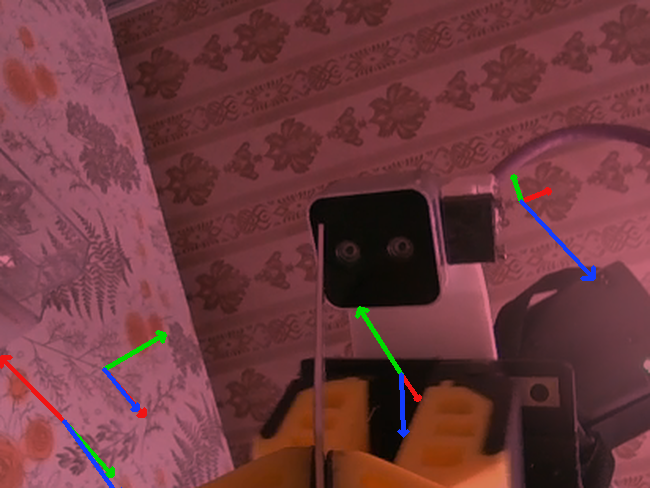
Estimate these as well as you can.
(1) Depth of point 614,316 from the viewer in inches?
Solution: Around 9.9 inches
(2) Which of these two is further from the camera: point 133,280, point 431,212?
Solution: Point 133,280
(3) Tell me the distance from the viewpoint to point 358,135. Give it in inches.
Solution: Around 29.0 inches
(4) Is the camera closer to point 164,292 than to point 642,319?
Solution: No
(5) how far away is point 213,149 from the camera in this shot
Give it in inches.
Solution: Around 30.3 inches
